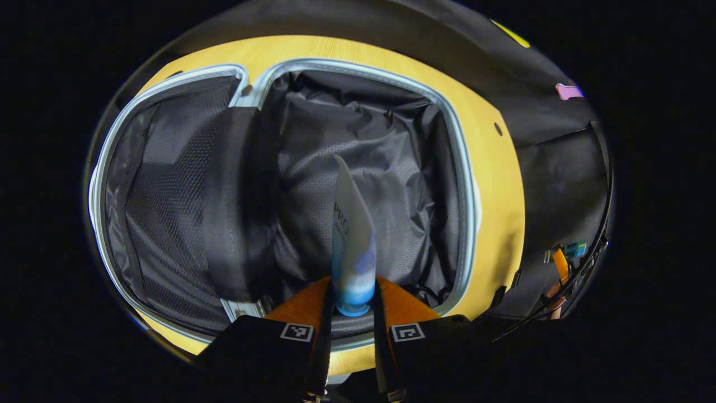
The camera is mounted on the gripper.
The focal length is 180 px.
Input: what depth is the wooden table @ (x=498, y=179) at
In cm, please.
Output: approx. 37.0 cm
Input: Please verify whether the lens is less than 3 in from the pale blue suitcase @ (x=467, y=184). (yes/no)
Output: no
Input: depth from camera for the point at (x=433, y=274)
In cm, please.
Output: approx. 20.4 cm
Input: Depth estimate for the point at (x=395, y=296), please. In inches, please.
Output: approx. 4.1 in
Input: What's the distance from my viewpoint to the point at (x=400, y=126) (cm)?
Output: approx. 23.1 cm
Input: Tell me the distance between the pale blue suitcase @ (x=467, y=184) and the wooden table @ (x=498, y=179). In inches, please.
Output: approx. 12.7 in
